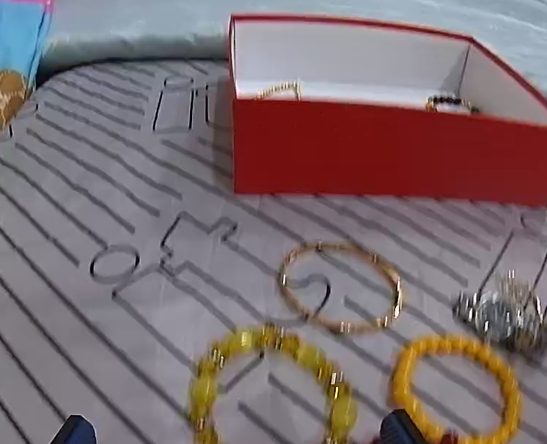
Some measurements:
point (285, 52) depth (from camera) (mm) = 381
which nearer point (76, 407) or point (373, 163) = point (76, 407)
lens-to-point (179, 399) distance (mm) = 170
